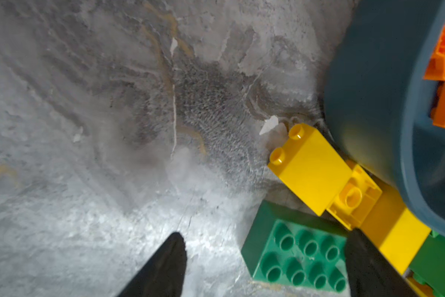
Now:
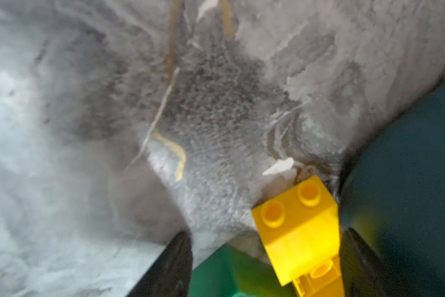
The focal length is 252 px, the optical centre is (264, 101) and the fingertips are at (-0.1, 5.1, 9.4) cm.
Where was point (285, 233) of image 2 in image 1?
[289, 163]
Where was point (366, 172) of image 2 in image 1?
[326, 98]
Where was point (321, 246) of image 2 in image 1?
[331, 171]
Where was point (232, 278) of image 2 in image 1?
[273, 217]
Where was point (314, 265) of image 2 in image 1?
[339, 192]
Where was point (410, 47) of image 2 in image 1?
[311, 8]
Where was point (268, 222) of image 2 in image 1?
[275, 161]
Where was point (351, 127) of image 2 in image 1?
[305, 77]
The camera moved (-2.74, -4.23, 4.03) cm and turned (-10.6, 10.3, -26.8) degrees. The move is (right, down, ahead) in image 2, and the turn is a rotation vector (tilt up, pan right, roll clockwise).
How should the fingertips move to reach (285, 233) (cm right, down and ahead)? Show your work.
Match in image 1: (289, 163)
Lens distortion: small
Without the rotation = (289, 163) rotated by (10.6, -10.3, 26.8) degrees = (226, 111)
Shift in y = 111 - 233 = -122 px
Pixels from centre = 111 - 101 = 10 px
Depth = (focal length · move down - pixels from centre · move ahead) / shift = (252 · (-4.23) - 10 · 4.03) / (-122) = (-1065.96 - 40.3) / (-122) = -1106.26 / (-122) = 9.1 cm
Right of the camera ≈ 0.8 cm
Down from the camera ≈ 4.5 cm
From the fingertips = (right, down, depth) - fingertips = (0.8, 4.5, 9.1) - (-0.1, 5.1, 9.4) = (0.9, -0.6, -0.3) cm
Between the fingers? yes
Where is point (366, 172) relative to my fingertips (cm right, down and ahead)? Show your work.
Match in image 1: (326, 98)
Lens distortion: small
Without the rotation = (326, 98) rotated by (10.6, -10.3, 26.8) degrees = (287, 71)
Shift in y = 71 - 172 = -101 px
Pixels from centre = 71 - 101 = -30 px
Depth = (focal length · move down - pixels from centre · move ahead) / shift = (252 · (-4.23) - (-30) · 4.03) / (-101) = (-1065.96 - (-120.9)) / (-101) = -945.06 / (-101) = 9.4 cm
Right of the camera = (x - centre x) · depth / focal length = (366 - 264) · 9.4 / 252 = 3.8 cm
Down from the camera = (y - centre y) · depth / focal length = (172 - 101) · 9.4 / 252 = 2.6 cm
From the fingertips = (right, down, depth) - fingertips = (3.8, 2.6, 9.4) - (-0.1, 5.1, 9.4) = (3.9, -2.5, 0.0) cm
Between the fingers? no
